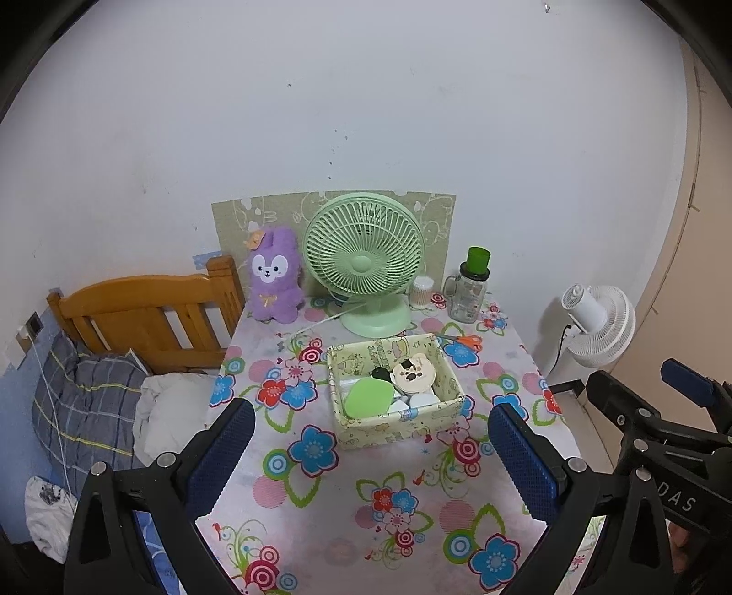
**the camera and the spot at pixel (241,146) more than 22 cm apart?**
yes

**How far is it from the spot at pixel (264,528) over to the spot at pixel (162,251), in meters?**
~0.722 m

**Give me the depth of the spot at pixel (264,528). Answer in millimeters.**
~311 mm

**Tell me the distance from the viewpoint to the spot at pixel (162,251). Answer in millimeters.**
~612 mm

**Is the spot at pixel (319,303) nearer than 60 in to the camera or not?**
yes

